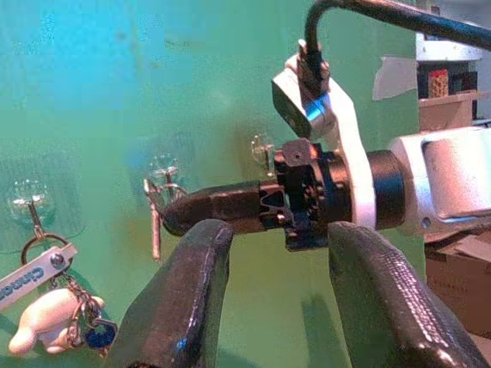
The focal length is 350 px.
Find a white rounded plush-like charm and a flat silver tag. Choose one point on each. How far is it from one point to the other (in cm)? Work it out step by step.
White rounded plush-like charm: at (50, 319), depth ≈ 20.7 cm
Flat silver tag: at (19, 284), depth ≈ 20.5 cm
Difference in the image plane ≈ 2.8 cm
Depth difference = 20.7 - 20.5 = 0.2 cm
Total distance = √(difference in the image plane² + depth difference²) = √(2.8² + 0.2²) = 2.8 cm
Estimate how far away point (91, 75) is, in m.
0.233
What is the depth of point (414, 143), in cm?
18.3
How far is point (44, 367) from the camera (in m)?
0.228
